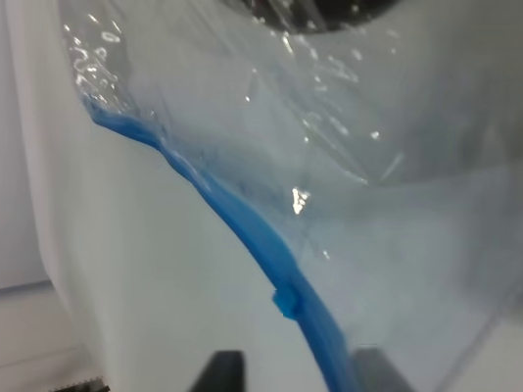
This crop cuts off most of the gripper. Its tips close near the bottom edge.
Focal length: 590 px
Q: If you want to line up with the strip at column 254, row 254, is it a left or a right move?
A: left
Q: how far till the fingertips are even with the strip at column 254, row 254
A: around 0.107 metres
